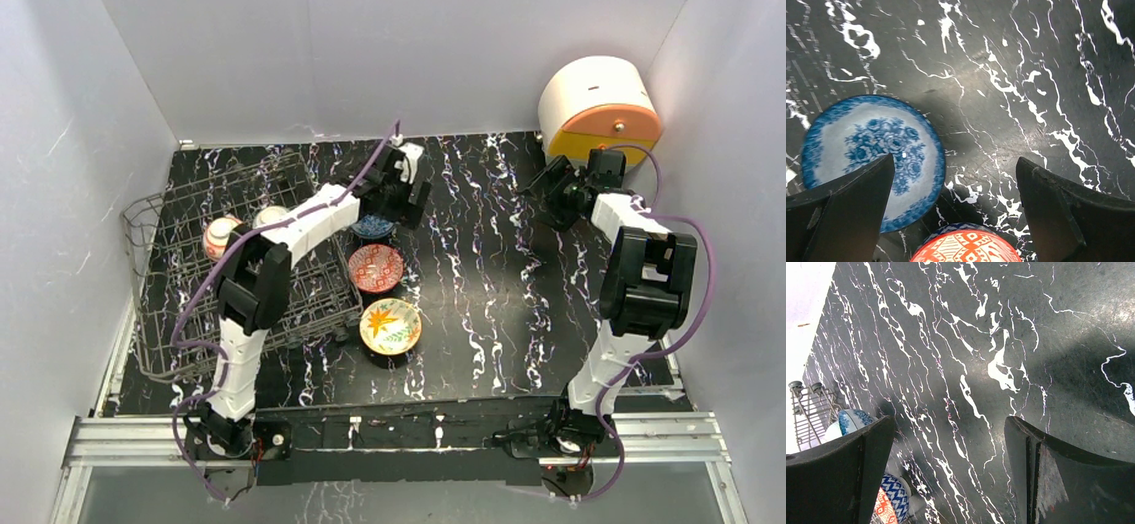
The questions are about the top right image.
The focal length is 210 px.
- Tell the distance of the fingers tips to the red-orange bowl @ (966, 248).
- ~0.091 metres
